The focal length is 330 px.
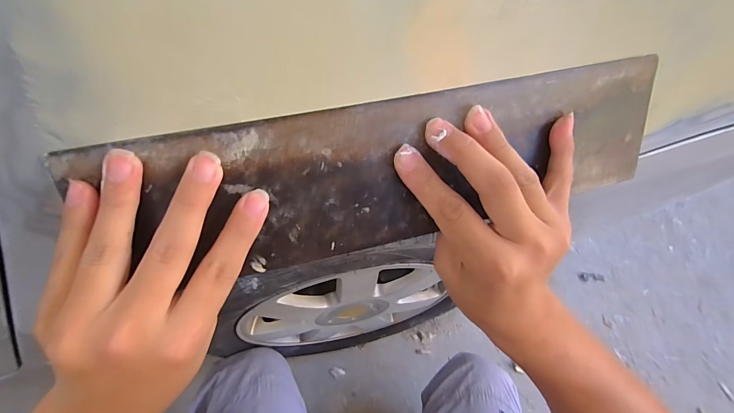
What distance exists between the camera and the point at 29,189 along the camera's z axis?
0.17 meters

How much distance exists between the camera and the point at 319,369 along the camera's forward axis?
2.706 feet

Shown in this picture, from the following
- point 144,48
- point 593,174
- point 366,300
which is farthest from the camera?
point 366,300

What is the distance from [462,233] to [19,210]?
0.25 m

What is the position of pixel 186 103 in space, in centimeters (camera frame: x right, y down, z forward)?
(-8.7, -5.0, 16.0)

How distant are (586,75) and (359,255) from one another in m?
0.29

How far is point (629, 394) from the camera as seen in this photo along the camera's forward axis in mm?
272

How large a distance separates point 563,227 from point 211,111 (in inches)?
8.23

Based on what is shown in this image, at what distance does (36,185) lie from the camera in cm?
17.3

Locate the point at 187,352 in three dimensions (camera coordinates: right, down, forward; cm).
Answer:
(-9.3, 7.5, 17.1)

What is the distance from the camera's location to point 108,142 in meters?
0.16

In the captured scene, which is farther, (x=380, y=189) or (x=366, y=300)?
(x=366, y=300)

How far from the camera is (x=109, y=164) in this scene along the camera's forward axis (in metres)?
0.16

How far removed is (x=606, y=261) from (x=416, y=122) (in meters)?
1.10

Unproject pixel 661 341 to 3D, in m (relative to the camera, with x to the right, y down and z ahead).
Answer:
(0.804, 0.368, 0.904)

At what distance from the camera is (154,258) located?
16.5 centimetres

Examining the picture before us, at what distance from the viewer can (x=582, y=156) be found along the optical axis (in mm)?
238

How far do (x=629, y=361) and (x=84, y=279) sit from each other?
1172 millimetres

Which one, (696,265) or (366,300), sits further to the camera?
(696,265)

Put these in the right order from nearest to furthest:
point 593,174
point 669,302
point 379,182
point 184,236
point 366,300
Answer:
point 184,236
point 379,182
point 593,174
point 366,300
point 669,302

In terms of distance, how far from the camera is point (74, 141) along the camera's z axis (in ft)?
0.52

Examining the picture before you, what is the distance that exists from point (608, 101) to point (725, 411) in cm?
112.8
